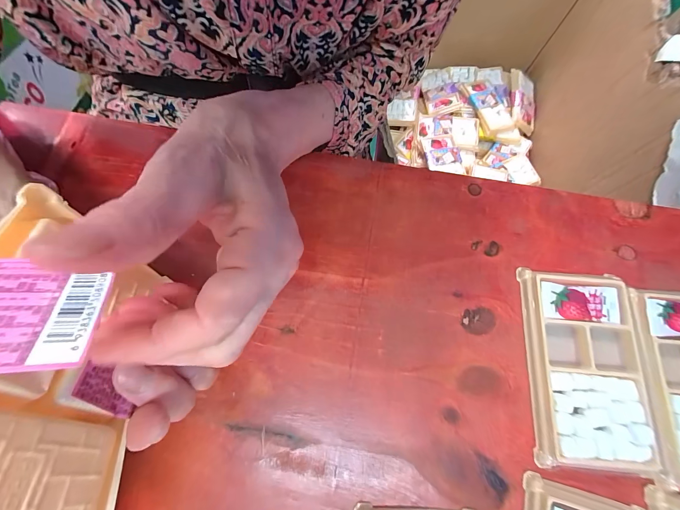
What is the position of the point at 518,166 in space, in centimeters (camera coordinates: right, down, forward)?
(38.1, -18.8, 61.3)

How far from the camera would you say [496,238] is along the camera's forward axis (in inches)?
9.58

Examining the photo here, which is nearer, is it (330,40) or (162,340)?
(162,340)

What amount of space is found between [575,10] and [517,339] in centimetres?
75.0

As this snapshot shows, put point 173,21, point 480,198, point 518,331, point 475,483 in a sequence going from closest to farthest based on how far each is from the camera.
1. point 173,21
2. point 475,483
3. point 518,331
4. point 480,198

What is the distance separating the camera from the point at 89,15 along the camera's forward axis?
17.1 centimetres

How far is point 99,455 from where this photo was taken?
0.11 metres

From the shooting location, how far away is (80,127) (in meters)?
0.27

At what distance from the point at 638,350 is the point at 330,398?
0.759ft

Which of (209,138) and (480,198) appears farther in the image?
(480,198)

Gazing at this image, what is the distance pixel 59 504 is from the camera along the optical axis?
92 mm

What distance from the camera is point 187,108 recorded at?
0.26 m

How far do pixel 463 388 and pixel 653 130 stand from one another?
0.49 meters

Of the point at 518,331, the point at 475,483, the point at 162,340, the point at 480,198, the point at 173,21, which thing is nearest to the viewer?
the point at 162,340

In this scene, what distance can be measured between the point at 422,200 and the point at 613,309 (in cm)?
16.7

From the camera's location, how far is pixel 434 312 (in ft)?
0.75

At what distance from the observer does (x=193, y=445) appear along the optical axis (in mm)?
194

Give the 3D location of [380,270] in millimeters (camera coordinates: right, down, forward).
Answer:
(33, 13, 235)

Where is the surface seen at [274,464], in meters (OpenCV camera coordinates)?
(-0.045, 0.143, 0.196)

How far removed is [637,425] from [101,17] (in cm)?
43.5

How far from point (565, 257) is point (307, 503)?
27.0 centimetres

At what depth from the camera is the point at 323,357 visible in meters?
0.22
